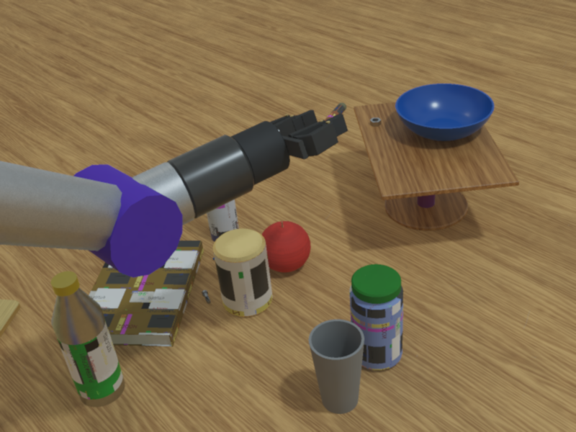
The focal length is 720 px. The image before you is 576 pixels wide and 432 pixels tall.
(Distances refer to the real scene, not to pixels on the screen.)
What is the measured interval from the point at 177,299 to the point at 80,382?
0.198 metres

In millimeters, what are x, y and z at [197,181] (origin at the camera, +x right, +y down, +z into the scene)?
(-94, -36, 748)

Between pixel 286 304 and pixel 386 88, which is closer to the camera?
pixel 286 304

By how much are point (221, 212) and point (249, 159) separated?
1.244ft

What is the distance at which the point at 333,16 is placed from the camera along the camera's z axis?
197.5 cm

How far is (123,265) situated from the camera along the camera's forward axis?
0.714 metres

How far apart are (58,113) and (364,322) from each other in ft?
3.384

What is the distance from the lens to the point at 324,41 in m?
1.836

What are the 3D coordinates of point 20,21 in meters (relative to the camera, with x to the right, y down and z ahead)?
(-0.804, -0.583, 2.151)

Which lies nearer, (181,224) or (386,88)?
(181,224)

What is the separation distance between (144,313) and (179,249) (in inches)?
5.81

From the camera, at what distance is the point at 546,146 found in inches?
52.78

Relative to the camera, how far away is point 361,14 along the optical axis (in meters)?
1.971

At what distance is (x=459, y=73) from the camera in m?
1.623

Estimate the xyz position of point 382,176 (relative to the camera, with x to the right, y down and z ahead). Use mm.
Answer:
(141, -60, 1068)

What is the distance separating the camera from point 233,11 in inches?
81.63

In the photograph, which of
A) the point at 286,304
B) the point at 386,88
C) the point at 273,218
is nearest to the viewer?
the point at 286,304

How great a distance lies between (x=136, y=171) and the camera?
1.390 meters

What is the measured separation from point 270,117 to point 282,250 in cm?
53.2

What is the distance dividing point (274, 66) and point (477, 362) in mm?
1016

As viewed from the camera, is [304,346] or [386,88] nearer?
[304,346]

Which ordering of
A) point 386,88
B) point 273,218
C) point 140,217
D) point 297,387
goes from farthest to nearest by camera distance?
point 386,88
point 273,218
point 297,387
point 140,217

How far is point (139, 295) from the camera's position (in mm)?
1059
